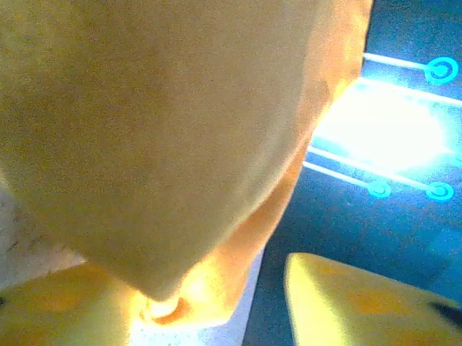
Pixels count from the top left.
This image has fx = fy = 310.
Is the orange cloth at (154, 108) at a distance of less than 8 cm from the tips of the gripper fingers? Answer yes or no. -> yes
